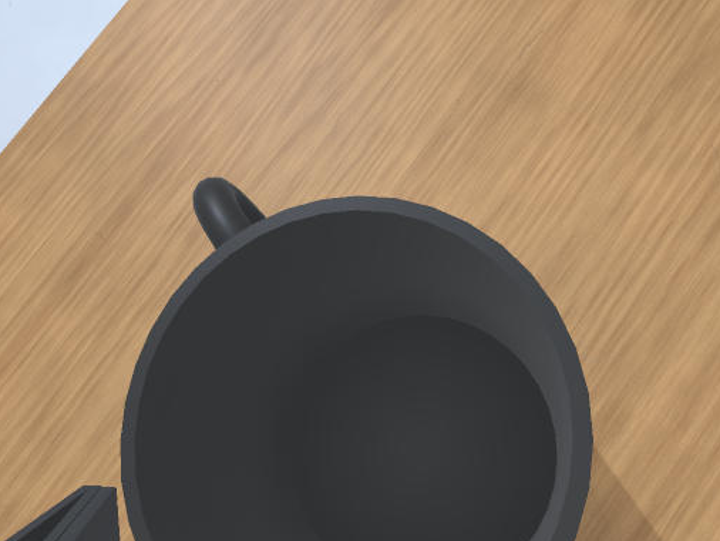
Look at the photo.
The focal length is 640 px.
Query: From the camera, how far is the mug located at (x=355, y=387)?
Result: Around 20 cm.
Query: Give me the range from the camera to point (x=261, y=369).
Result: Around 17 cm.
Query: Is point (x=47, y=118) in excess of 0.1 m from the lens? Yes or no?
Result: Yes.
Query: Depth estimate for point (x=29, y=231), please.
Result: Around 25 cm.
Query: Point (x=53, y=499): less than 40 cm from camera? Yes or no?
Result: Yes.
